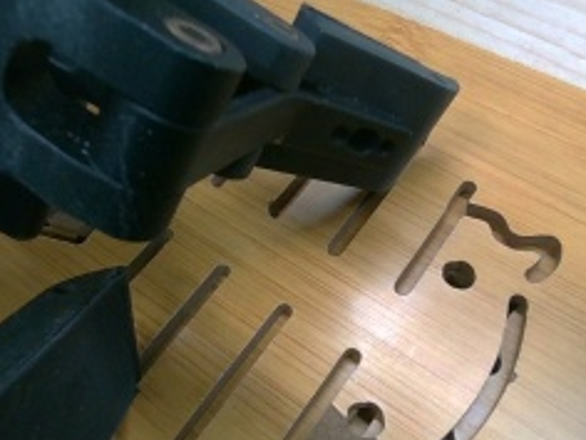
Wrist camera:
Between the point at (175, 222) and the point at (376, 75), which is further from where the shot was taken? The point at (175, 222)
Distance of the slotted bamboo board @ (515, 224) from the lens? Roughly 4.0 inches
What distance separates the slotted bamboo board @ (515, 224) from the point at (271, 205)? Roughly 1.9 inches
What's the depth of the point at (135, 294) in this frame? Roughly 4.0 inches
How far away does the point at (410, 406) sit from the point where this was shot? Roughly 3.5 inches
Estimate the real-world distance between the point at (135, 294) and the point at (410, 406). Roughly 2.1 inches
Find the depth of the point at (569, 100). Roughly 4.5 inches
